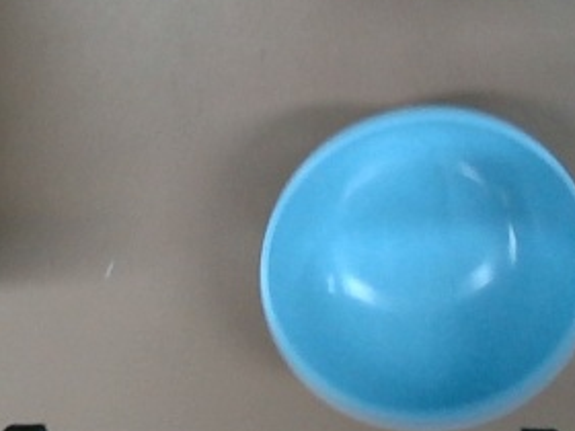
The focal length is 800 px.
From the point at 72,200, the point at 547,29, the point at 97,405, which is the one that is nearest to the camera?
the point at 547,29

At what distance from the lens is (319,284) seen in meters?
0.346

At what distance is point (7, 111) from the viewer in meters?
0.352

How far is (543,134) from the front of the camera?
0.349m

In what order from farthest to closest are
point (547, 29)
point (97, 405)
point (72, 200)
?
point (97, 405)
point (72, 200)
point (547, 29)

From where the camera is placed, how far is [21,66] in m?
0.346

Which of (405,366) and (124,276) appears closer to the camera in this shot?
(405,366)

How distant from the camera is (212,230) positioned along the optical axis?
0.367 metres

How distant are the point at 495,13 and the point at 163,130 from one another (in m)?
0.153

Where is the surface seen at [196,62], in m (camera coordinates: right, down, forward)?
(-0.039, -0.066, 0.343)

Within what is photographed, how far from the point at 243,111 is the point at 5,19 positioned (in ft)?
0.354

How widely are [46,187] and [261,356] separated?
127 millimetres

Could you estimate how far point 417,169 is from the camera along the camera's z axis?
333mm

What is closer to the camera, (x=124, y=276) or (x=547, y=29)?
(x=547, y=29)

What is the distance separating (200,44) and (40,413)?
0.197 meters

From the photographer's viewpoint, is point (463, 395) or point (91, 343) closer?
point (463, 395)

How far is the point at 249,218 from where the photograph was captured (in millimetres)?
365

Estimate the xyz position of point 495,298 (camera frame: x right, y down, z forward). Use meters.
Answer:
(0.091, 0.036, 0.345)

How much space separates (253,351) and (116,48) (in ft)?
0.507

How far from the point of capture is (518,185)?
324mm

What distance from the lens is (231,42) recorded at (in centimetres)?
34.0

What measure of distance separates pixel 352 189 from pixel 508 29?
3.80 inches

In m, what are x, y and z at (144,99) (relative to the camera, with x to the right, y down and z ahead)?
(-0.062, -0.051, 0.349)
